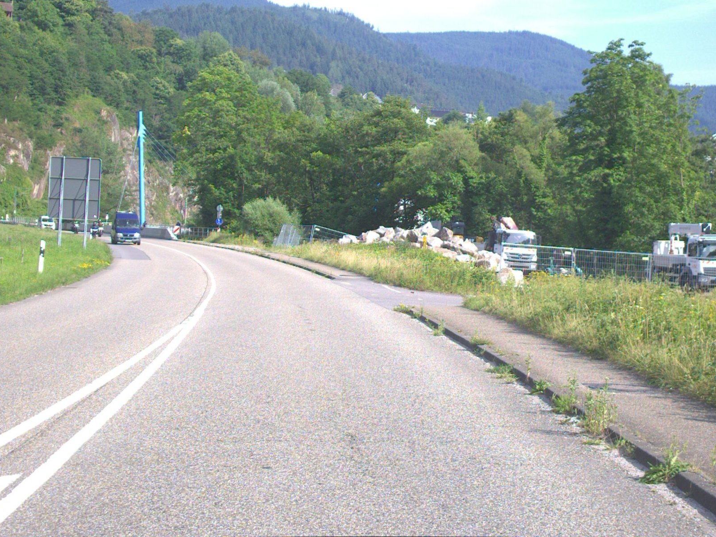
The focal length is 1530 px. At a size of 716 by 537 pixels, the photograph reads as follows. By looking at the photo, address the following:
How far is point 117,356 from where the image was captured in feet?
64.9

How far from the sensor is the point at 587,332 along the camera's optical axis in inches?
826

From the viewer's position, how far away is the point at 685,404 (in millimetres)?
14291

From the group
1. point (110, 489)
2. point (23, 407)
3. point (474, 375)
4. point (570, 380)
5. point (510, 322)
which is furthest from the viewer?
point (510, 322)

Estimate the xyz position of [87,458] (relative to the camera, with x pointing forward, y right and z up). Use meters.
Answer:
(10.86, -1.91, -1.34)

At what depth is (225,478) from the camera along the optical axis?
1002cm

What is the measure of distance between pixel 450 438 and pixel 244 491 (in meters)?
2.99

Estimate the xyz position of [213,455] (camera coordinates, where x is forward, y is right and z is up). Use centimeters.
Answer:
(1107, -104, -134)

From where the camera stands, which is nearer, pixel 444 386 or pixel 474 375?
pixel 444 386

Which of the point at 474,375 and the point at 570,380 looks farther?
the point at 474,375

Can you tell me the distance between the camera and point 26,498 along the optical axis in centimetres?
915

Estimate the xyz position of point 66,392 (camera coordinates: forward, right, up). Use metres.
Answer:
(15.31, -2.91, -1.23)

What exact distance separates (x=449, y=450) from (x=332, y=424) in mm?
1787

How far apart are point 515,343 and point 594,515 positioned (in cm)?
1328

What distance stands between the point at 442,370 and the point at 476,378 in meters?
1.19

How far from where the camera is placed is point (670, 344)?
1778 cm

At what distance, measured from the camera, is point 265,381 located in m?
16.6

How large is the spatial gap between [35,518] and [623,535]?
10.6ft

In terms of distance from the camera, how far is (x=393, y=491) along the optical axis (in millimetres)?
9604

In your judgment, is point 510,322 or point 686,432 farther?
point 510,322

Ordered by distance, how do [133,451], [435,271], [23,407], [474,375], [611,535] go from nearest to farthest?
[611,535]
[133,451]
[23,407]
[474,375]
[435,271]

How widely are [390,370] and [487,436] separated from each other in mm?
5997

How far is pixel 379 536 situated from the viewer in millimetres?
8134
